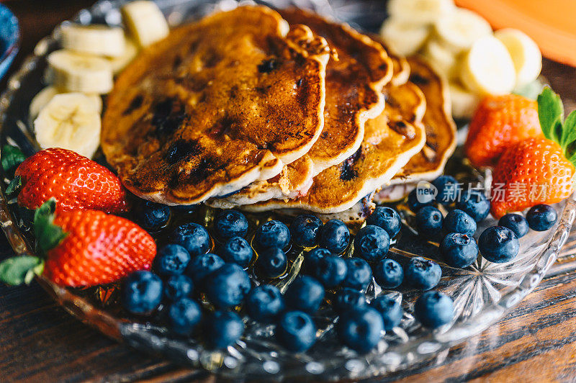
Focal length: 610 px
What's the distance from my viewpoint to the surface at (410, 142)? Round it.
About 24 centimeters.
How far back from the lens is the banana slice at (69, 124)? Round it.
About 26 centimeters.
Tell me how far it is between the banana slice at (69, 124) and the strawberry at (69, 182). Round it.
About 4 centimeters.
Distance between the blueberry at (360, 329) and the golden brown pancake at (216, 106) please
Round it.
About 10 centimeters.
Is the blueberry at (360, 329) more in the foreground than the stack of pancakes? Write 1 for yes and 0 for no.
1
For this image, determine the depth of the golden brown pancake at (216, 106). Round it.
About 24 centimeters.
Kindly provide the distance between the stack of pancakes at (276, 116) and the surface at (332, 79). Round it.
About 4 centimeters.
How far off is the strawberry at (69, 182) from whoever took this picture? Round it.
About 22 centimeters.
